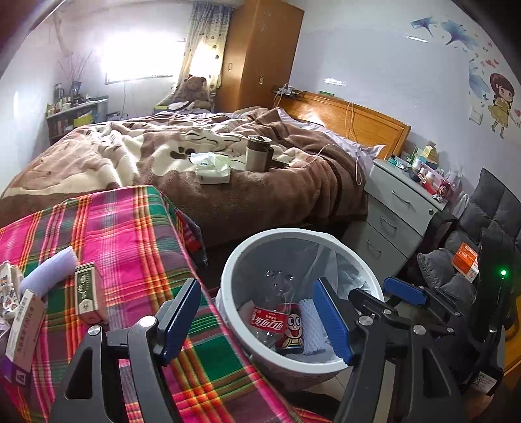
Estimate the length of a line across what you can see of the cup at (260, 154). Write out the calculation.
True size ≈ 9.3 cm
Edges: (245, 153), (272, 155)
Apparent size = sqrt((272 - 245)^2 + (155 - 153)^2) = 27 px
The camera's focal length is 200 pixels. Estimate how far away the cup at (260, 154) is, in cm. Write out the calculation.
Depth = focal length * true size / apparent size = 200 * 9.3 / 27 = 68.9 cm
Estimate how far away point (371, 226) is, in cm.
85.7
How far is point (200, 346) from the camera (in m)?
0.168
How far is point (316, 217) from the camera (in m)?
0.778
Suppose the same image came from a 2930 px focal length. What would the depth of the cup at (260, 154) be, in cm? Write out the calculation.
Depth = focal length * true size / apparent size = 2930 * 9.3 / 27 = 1009.2 cm
